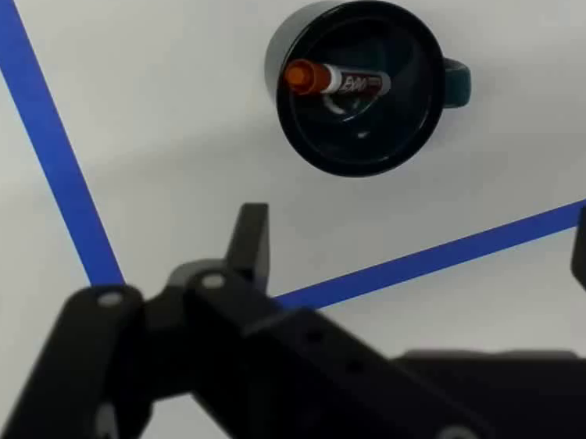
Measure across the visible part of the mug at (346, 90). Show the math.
True size ≈ 10.2 cm
Endpoints: (291, 145), (418, 19)
Apparent size = sqrt((418 - 291)^2 + (145 - 19)^2) = 179 px
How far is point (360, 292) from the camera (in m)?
0.48
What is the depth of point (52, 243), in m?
0.41
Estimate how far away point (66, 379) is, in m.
0.09
